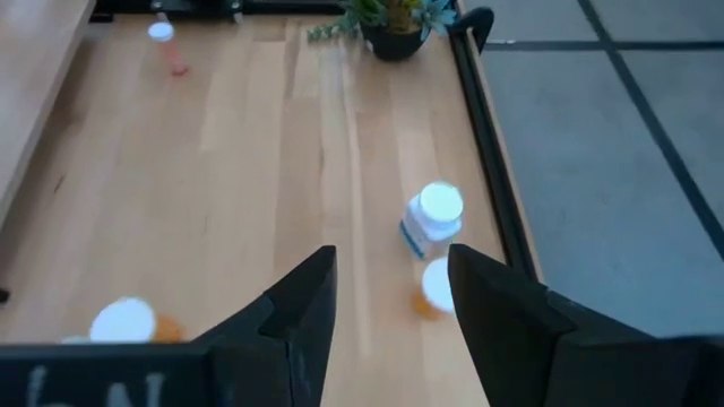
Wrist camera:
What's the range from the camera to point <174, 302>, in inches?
About 13.8 inches from the camera.
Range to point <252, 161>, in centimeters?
Approximately 43.1 centimeters.
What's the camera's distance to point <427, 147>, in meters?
I'd say 0.454 meters.
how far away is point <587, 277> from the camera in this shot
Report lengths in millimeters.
Approximately 1303 millimeters.
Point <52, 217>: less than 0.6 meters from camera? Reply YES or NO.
YES
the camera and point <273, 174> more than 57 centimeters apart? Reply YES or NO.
NO
